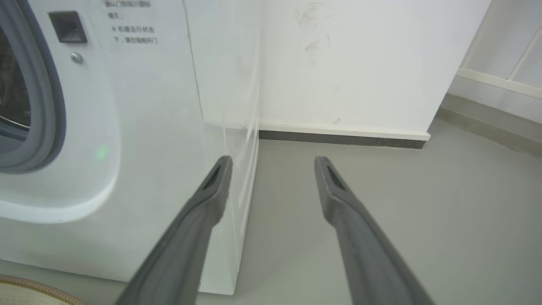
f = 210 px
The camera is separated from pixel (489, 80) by 106.1 cm.
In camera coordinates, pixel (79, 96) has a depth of 18.4 cm.
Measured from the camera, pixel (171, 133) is 17.7 cm away.
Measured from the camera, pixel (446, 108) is 108.7 cm away.
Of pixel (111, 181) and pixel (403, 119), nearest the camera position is pixel (111, 181).
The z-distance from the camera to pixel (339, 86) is 74.2 cm.
